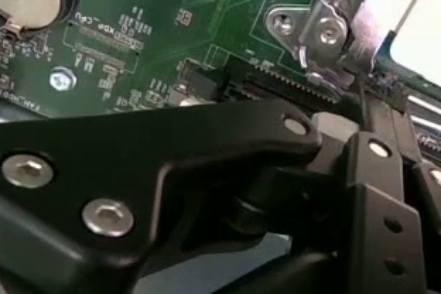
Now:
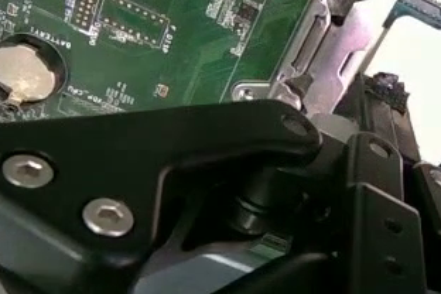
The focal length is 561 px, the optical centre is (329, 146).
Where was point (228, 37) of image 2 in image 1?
out of view
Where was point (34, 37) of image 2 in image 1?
out of view
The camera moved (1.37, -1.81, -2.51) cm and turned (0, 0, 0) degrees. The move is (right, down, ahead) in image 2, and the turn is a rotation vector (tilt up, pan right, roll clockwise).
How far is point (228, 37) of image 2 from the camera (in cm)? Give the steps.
Match in image 1: out of view, so can't triangulate
Depth ≈ 17.2 cm
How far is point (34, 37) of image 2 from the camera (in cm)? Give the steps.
Match in image 1: out of view, so can't triangulate
Depth ≈ 17.3 cm
